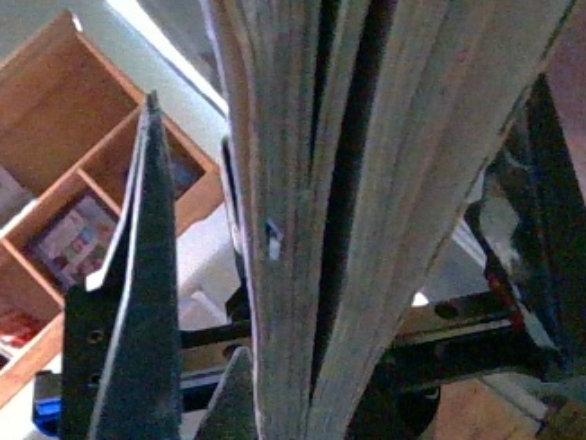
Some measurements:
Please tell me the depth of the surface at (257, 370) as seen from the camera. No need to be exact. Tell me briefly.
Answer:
The depth of the surface at (257, 370) is 8 cm.
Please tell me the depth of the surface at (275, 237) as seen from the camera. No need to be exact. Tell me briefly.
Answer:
The depth of the surface at (275, 237) is 7 cm.
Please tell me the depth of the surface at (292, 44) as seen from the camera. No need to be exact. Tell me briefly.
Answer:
The depth of the surface at (292, 44) is 6 cm.
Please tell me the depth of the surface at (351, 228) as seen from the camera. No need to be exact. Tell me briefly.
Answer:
The depth of the surface at (351, 228) is 7 cm.
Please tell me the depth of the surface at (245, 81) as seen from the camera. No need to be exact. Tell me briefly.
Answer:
The depth of the surface at (245, 81) is 7 cm.
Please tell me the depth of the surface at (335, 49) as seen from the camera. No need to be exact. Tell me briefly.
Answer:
The depth of the surface at (335, 49) is 6 cm.
